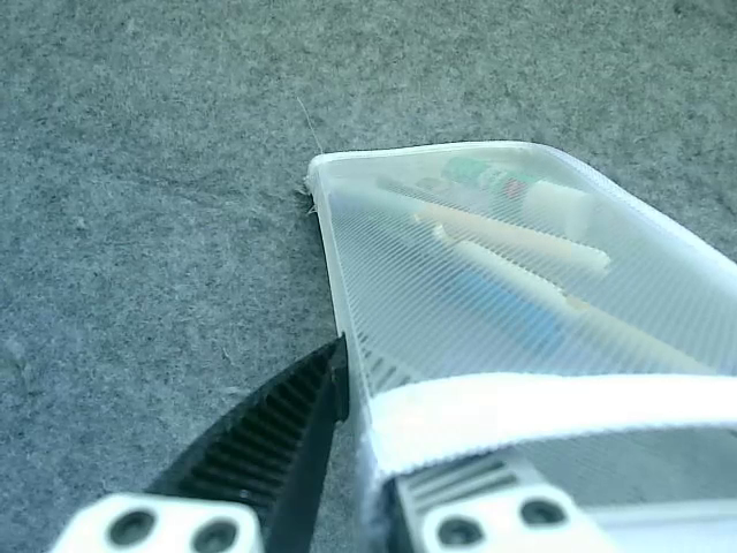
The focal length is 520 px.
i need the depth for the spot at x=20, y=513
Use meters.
Close to 0.250 m.
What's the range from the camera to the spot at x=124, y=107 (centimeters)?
About 27.2 cm.
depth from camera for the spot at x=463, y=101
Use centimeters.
It's about 27.8 cm away.
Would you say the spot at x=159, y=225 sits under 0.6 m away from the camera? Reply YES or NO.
YES.
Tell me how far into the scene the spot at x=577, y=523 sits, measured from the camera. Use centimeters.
Estimated at 7.2 cm.
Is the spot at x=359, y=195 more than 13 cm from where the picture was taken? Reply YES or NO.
YES.
